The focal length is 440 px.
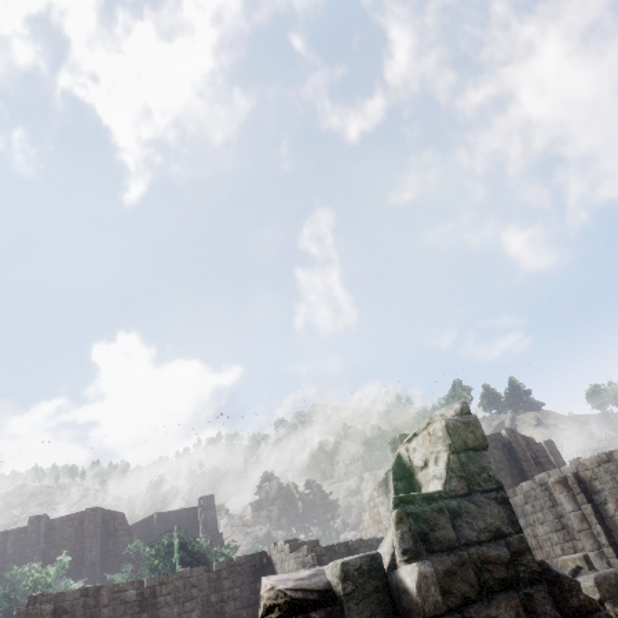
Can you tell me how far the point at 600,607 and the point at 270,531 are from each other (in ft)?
279

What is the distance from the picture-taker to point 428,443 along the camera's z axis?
4.79 metres

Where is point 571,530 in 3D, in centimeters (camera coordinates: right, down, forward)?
(1021, 870, 1790)

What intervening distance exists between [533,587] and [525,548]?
0.91 feet

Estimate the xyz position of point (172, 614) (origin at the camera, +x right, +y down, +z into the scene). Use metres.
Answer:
(-5.77, 12.90, 18.94)

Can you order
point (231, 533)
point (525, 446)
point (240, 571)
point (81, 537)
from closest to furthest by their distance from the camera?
point (240, 571) → point (525, 446) → point (81, 537) → point (231, 533)

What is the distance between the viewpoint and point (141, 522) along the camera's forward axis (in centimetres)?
4703

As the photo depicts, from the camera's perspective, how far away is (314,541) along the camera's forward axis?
2272cm

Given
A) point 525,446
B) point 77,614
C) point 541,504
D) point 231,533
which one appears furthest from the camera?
point 231,533

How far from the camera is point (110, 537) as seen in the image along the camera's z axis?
37811 mm

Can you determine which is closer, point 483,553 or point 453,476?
point 483,553

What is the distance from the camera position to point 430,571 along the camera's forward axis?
3.39m

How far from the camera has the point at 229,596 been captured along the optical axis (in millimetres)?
20060

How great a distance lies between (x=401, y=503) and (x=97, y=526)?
4236 centimetres

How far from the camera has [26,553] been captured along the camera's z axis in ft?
116

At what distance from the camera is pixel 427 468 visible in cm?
480

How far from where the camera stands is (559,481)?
18.0 meters

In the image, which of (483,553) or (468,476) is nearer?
(483,553)

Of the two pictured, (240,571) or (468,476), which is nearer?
(468,476)

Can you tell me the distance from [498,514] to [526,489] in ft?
62.0

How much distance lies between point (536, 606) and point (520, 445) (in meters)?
32.2

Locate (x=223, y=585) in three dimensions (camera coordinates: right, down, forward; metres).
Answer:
(-3.88, 12.47, 20.22)

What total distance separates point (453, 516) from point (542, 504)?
19.0m
